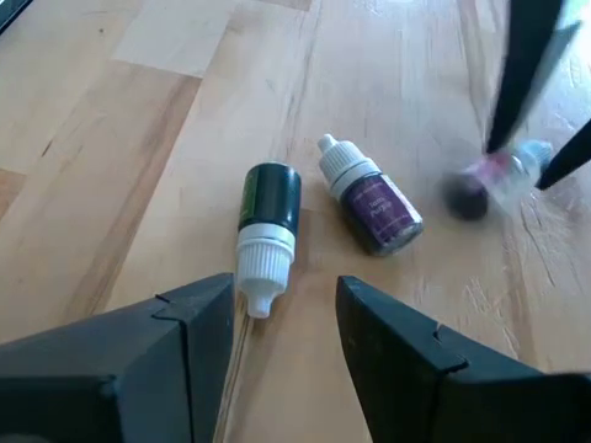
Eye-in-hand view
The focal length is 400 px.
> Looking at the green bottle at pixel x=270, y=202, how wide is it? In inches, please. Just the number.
0.6
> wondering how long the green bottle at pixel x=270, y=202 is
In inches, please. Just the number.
2.0
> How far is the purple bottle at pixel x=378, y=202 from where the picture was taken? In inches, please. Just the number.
5.1
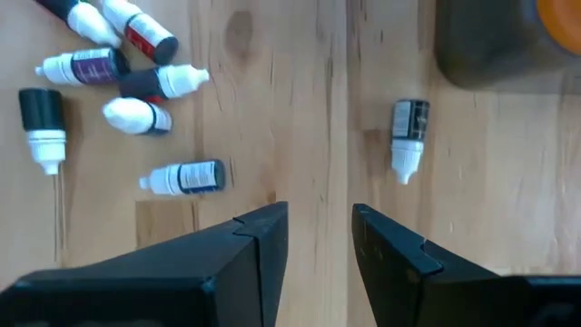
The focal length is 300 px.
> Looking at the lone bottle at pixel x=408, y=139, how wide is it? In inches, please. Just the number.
0.7
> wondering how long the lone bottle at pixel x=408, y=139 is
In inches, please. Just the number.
1.9
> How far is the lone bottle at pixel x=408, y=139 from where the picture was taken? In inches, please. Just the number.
6.6
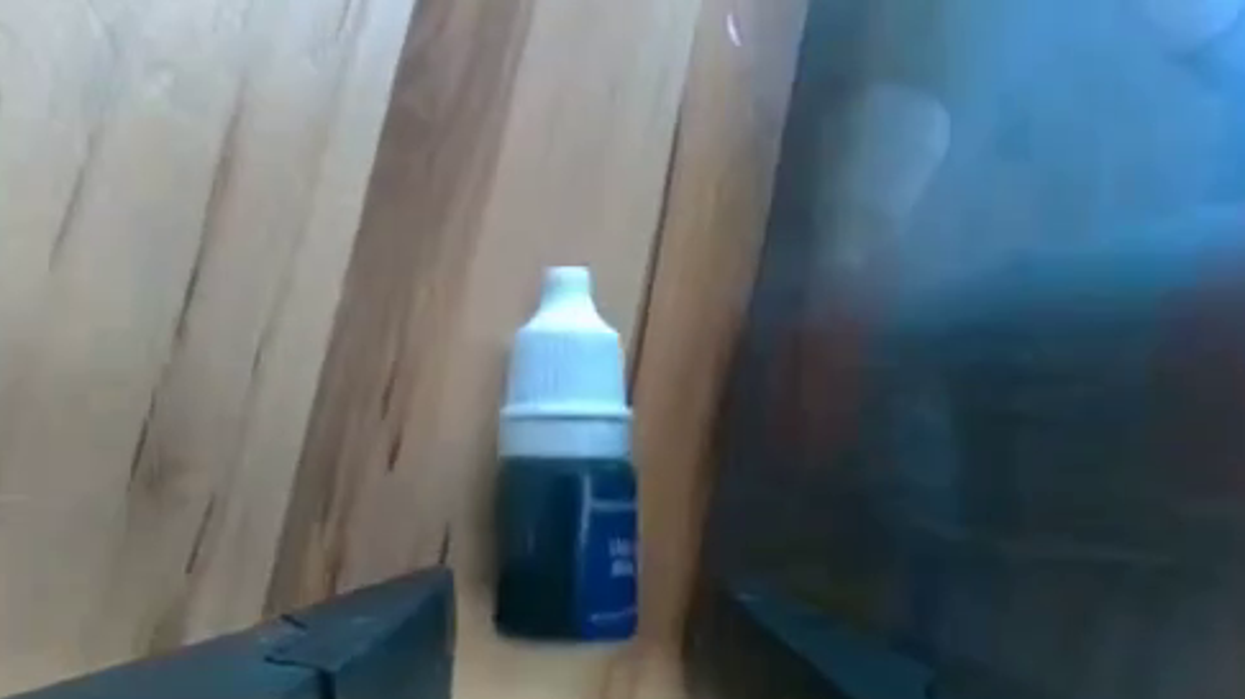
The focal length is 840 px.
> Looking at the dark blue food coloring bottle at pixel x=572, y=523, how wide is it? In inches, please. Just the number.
0.7
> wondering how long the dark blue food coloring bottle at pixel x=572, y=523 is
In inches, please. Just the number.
2.0
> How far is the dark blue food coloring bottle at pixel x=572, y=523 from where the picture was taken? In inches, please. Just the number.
4.2
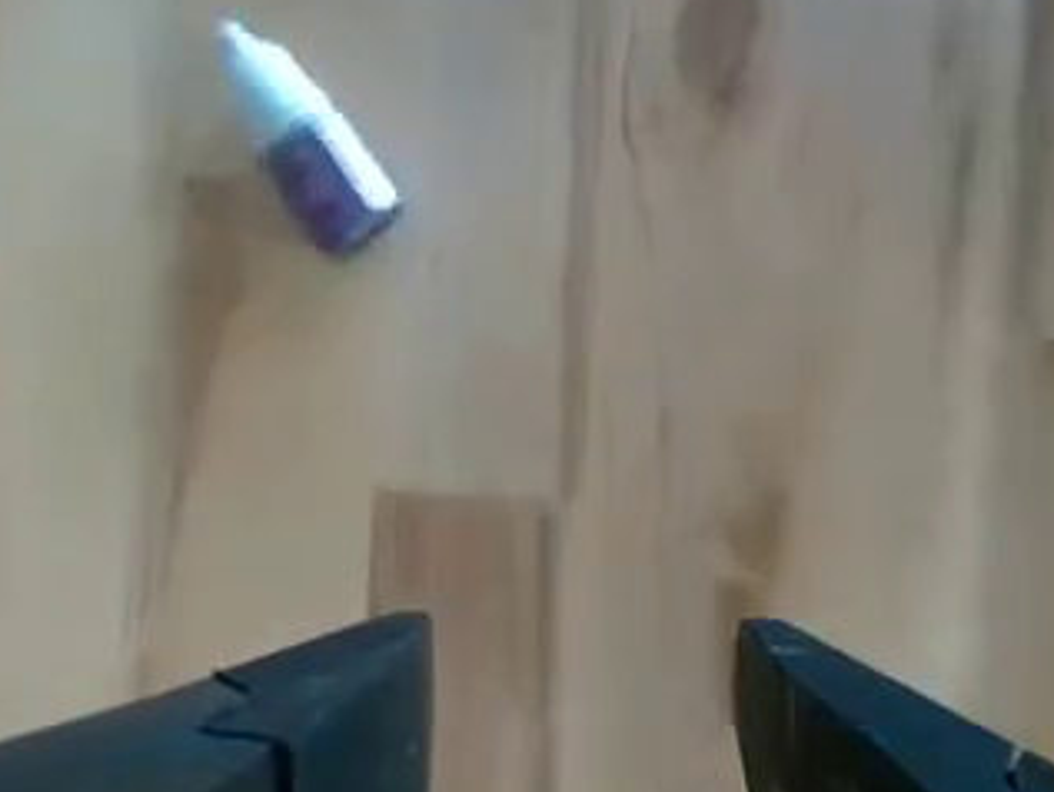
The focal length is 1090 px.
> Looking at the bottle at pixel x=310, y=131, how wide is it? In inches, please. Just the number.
0.7
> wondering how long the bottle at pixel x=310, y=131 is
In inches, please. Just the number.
2.0
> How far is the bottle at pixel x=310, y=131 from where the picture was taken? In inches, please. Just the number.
8.8
